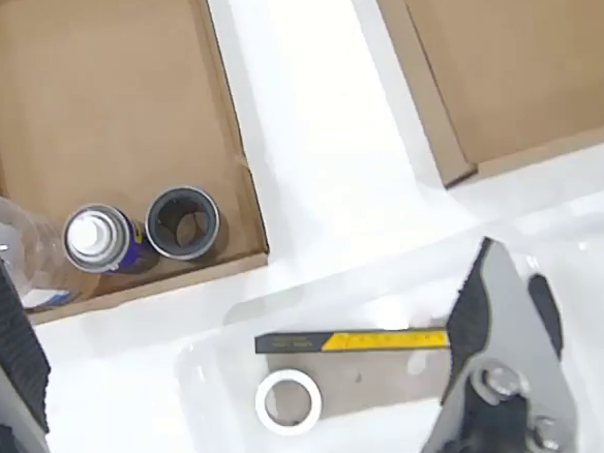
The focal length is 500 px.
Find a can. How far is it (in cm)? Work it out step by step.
Pixel: (102, 240)
Edges: (111, 206), (111, 272)
Apparent size = 272 − 206 = 66 px
Physical size ≈ 4.2 cm
Distance = focal length × physical size ÷ apparent size = 500 × 4.2 ÷ 66 = 31.8 cm
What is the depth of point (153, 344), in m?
0.398
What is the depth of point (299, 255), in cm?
40.1
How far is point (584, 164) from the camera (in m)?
0.400
